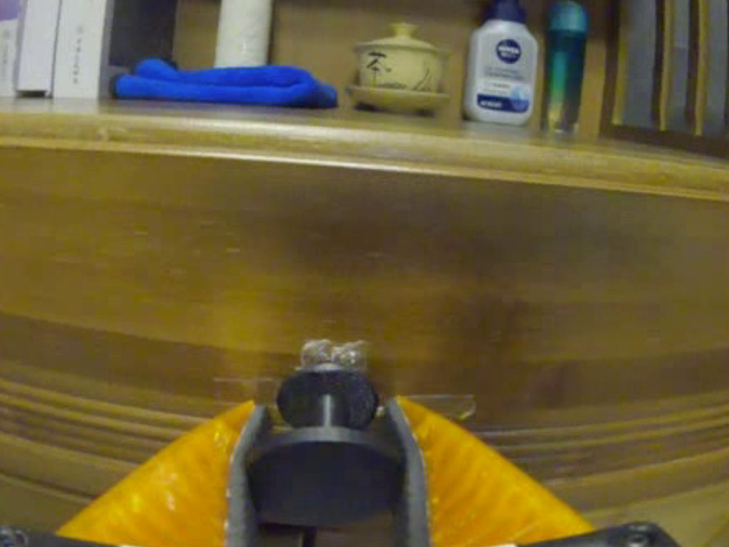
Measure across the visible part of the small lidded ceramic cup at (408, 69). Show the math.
Physical size ≈ 7.0 cm
Opposite edges: (357, 65), (445, 72)
Apparent size = √((445 - 357)² + (72 - 65)²) = 88 px
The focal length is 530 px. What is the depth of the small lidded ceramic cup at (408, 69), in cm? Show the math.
Depth = focal length · physical size / apparent size = 530 · 7.0 / 88 = 42.2 cm
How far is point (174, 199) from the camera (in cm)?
12.3
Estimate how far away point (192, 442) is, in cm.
11.1
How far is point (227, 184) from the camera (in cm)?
12.3
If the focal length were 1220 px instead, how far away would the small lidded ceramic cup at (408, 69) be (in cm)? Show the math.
Depth = focal length · physical size / apparent size = 1220 · 7.0 / 88 = 97.0 cm
